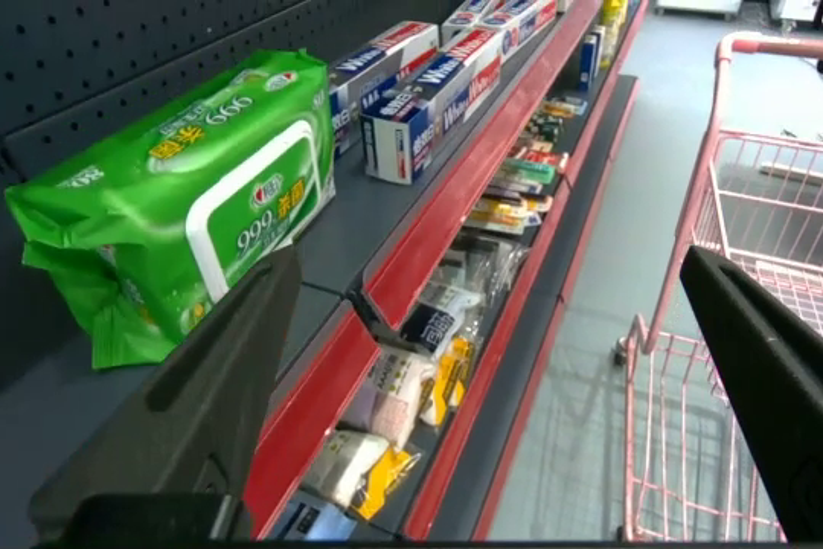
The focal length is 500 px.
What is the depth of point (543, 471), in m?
1.18
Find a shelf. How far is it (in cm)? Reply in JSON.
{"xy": [412, 261], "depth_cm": 36.7}
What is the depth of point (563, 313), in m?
1.41
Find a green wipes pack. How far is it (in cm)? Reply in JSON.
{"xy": [183, 199], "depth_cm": 24.8}
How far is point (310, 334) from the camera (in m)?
0.30
